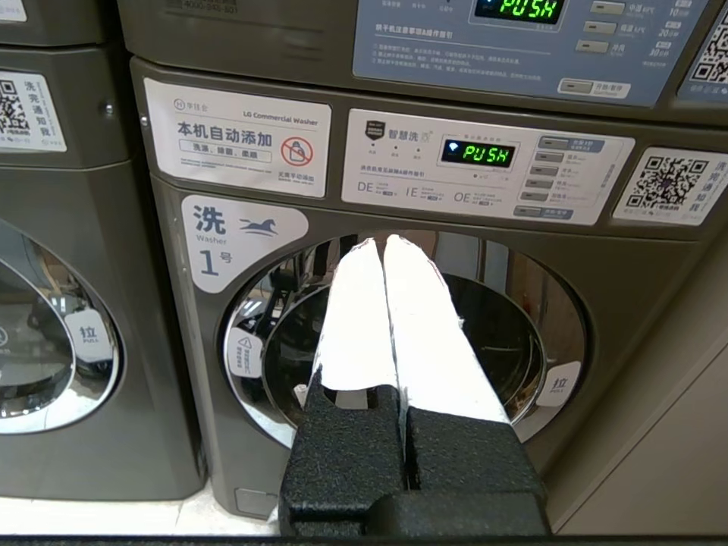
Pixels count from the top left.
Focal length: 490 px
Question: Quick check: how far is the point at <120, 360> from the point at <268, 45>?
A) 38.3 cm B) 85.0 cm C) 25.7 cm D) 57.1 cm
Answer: D

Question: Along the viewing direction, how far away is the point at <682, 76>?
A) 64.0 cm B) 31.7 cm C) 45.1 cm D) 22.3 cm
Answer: C

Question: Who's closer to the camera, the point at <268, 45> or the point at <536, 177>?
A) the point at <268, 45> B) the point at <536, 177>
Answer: A

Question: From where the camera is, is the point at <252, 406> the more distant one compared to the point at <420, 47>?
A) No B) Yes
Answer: B

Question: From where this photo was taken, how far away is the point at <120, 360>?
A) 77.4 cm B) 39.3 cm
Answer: A

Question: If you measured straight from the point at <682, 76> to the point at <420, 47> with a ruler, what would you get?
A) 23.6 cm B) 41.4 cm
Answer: A

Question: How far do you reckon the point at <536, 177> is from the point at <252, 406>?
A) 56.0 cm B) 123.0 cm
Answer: A

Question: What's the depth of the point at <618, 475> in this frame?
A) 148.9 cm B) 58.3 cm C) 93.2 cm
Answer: C

